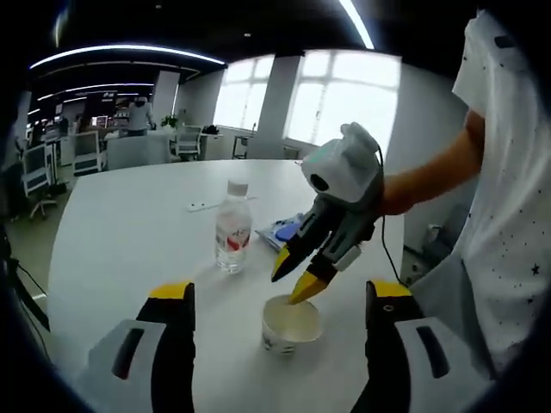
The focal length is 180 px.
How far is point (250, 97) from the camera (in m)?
3.345
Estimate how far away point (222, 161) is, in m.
1.163
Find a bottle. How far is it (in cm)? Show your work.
Pixel: (234, 219)
Edges: (216, 225), (251, 227)
Apparent span = √((251 - 216)² + (227 - 225)²) = 35 px
Real span ≈ 5.6 cm
Distance from the camera = focal length · real span / apparent span = 180 · 5.6 / 35 = 28.8 cm
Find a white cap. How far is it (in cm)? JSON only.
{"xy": [236, 188], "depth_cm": 26.2}
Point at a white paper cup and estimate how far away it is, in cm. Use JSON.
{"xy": [289, 326], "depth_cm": 18.7}
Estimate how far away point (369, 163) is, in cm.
15.7
